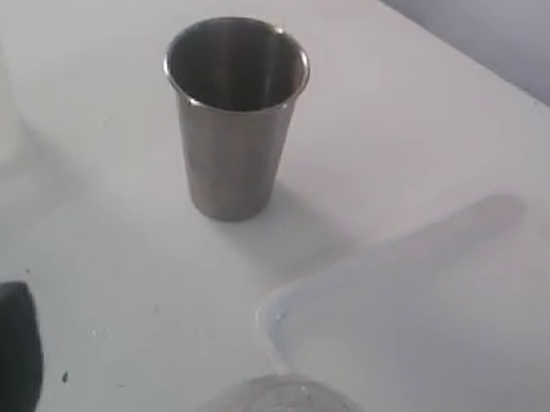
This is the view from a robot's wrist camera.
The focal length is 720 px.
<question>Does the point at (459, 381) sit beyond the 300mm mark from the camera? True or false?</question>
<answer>True.</answer>
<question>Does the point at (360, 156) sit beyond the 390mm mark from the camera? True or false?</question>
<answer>True.</answer>
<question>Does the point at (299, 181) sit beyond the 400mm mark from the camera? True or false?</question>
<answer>True.</answer>
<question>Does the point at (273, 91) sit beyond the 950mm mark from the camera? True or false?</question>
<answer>False.</answer>
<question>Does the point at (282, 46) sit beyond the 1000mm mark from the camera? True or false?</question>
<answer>False.</answer>
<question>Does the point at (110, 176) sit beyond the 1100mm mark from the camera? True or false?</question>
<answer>False.</answer>
